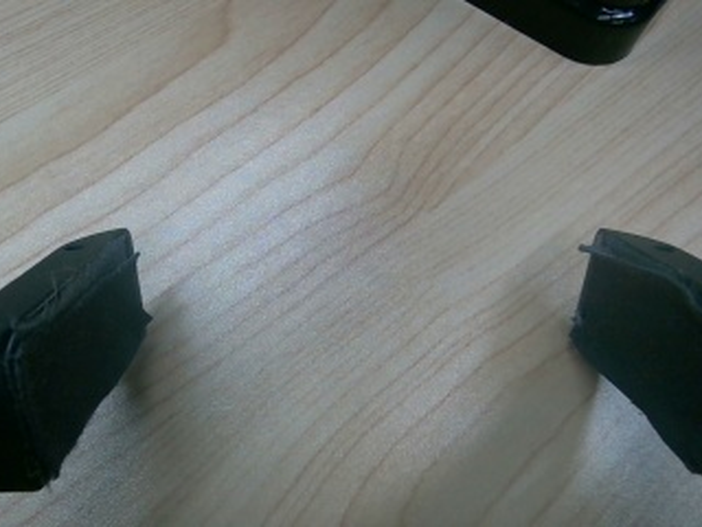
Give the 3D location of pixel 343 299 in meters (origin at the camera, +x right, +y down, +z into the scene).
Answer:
(-0.002, 0.008, 0.101)

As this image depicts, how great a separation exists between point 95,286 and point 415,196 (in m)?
0.070

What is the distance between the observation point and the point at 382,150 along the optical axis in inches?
4.54

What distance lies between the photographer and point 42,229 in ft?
0.339

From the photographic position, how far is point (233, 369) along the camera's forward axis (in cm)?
9.4

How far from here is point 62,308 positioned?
62mm

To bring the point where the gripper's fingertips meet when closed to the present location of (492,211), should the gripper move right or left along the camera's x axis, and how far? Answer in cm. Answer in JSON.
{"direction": "right", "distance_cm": 2.9}

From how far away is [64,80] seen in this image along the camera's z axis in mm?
119

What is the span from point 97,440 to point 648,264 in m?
0.100

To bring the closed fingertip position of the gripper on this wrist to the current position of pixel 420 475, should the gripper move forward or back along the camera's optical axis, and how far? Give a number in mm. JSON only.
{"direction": "back", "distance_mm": 23}

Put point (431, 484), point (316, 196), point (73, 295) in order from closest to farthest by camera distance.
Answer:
point (73, 295) → point (431, 484) → point (316, 196)

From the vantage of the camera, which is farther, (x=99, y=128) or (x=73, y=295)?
(x=99, y=128)

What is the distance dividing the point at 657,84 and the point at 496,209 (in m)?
0.060

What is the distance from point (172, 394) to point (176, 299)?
0.019 meters

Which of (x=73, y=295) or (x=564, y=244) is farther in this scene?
(x=564, y=244)

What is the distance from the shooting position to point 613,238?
8.3cm

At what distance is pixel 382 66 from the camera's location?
0.411 ft

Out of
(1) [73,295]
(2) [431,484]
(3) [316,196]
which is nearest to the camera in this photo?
(1) [73,295]

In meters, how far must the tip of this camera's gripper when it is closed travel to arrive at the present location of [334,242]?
0.012

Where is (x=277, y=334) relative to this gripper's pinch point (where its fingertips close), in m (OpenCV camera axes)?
(-0.019, 0.013, -0.015)

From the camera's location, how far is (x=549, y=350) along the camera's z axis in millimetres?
99

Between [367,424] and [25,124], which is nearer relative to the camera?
[367,424]

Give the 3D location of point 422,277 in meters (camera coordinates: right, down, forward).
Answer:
(0.015, 0.003, 0.104)

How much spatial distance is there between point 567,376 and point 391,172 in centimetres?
5.8

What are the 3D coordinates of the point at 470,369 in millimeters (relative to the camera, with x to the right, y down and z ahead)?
(24, 21, 97)

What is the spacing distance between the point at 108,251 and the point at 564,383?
89 millimetres

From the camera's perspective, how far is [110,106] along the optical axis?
0.117 meters
